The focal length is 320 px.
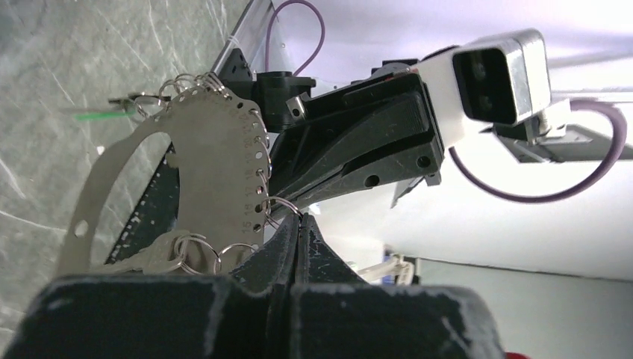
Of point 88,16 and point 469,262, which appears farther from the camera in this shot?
point 469,262

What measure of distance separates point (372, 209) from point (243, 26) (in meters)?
1.534

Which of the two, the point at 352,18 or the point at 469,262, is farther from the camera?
the point at 469,262

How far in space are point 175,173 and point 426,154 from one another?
35.2 centimetres

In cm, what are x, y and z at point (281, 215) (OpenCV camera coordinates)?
(-1.9, 1.9, 18.0)

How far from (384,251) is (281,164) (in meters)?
2.493

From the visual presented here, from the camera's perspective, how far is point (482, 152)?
1139mm

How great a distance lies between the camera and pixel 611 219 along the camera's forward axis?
1.586m

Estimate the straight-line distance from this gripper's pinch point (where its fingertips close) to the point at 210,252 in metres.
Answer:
0.046

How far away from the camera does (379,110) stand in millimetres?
185

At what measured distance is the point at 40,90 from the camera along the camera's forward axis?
0.274m

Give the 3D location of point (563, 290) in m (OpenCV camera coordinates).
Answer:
(1.827, 0.800, 2.344)

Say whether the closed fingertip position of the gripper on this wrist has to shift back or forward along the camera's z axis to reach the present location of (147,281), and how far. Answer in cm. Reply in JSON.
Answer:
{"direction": "back", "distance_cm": 11.5}

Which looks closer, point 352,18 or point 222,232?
point 222,232

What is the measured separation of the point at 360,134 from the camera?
188 mm

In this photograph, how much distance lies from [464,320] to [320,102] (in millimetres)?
205

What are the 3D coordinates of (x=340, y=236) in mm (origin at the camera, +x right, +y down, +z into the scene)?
(194, 424, 2489)

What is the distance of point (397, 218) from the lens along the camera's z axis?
2036 mm

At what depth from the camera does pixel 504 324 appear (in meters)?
2.348

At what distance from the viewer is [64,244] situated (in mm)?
300

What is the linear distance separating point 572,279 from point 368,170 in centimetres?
295.5

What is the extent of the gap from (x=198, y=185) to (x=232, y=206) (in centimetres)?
2.1

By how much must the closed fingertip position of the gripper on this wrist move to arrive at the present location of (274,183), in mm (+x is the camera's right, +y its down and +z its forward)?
(-19, -16, 43)

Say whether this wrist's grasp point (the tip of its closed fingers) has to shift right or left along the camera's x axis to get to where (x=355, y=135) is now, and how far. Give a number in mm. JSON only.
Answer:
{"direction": "right", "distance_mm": 29}

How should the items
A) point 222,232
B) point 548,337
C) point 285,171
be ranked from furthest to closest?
point 548,337
point 285,171
point 222,232

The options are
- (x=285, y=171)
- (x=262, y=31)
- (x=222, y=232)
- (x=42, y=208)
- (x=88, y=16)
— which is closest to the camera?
(x=222, y=232)

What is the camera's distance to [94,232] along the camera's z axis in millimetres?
324
